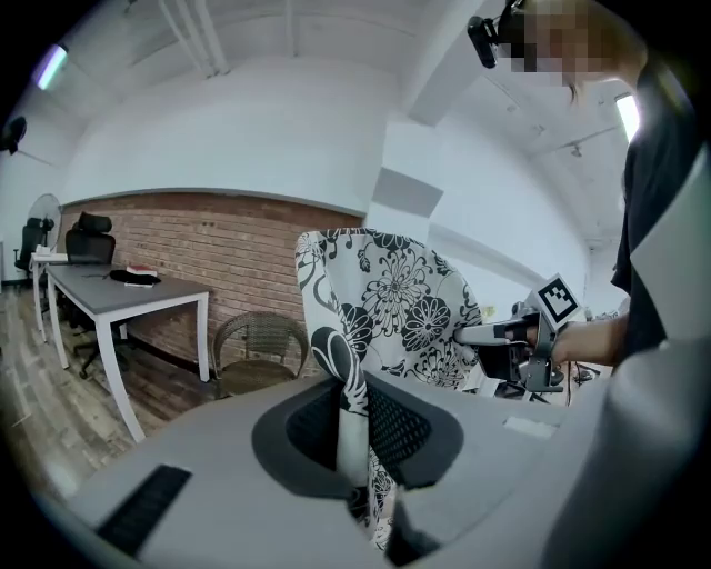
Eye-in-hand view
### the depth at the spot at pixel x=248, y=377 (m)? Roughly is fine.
0.75 m

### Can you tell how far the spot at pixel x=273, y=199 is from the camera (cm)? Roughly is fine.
105 cm

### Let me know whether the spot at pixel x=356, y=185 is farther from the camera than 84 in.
no

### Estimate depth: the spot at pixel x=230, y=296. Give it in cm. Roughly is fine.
105 cm

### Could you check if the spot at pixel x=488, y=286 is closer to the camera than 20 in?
no

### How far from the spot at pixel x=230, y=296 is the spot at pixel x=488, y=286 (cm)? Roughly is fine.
207 cm

